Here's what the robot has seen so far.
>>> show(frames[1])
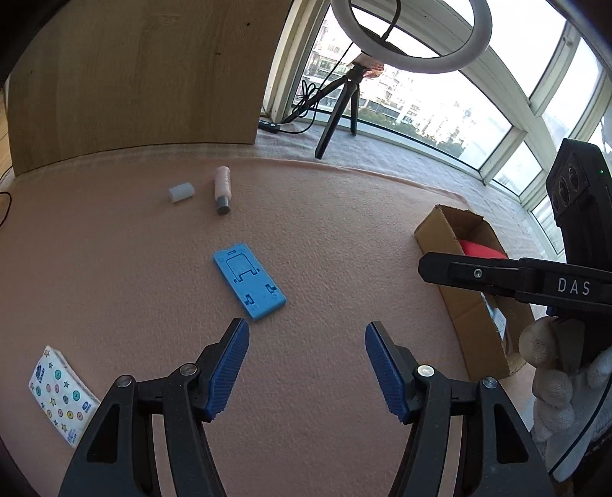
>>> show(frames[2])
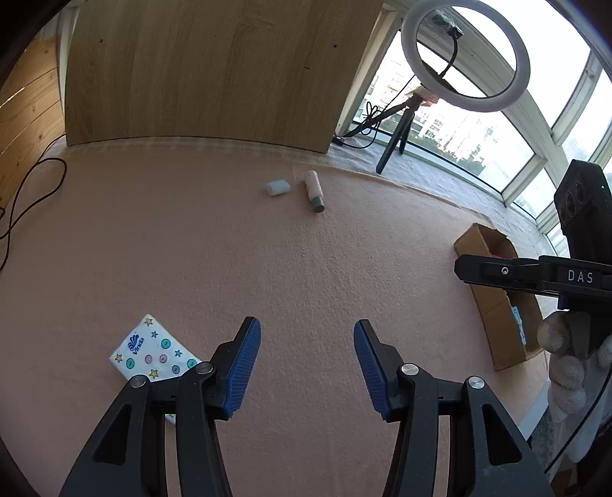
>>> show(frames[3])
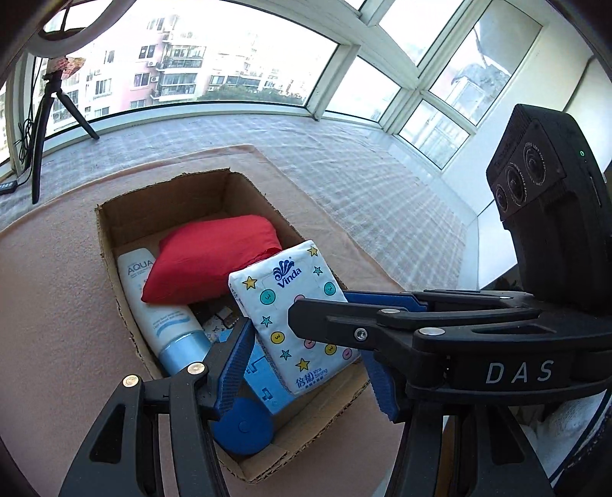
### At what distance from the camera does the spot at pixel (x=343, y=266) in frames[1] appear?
0.251 m

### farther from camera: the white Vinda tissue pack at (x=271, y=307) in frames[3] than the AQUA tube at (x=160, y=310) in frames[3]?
no

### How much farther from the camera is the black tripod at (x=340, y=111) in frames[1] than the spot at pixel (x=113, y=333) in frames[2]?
0.195 m

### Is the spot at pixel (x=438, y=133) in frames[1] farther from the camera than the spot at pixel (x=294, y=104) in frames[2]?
yes

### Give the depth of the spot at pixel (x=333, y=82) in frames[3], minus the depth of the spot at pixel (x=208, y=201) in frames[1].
0.369 m

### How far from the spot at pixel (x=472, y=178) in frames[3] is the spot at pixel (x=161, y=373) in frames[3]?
1.435 m

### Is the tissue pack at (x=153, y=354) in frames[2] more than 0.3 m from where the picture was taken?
no

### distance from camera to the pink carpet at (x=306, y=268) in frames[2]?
0.244 m

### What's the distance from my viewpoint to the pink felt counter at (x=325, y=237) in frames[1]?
0.267 m

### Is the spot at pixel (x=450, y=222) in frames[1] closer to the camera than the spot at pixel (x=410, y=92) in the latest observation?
yes

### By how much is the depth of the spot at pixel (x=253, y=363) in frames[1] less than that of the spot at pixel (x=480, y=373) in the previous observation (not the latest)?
0.062 m

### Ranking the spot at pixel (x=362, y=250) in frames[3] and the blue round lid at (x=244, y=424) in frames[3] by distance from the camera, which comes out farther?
the spot at pixel (x=362, y=250) in frames[3]

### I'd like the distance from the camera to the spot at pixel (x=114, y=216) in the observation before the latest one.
0.201 m

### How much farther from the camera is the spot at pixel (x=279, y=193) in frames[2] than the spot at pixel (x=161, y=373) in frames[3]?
0.166 m

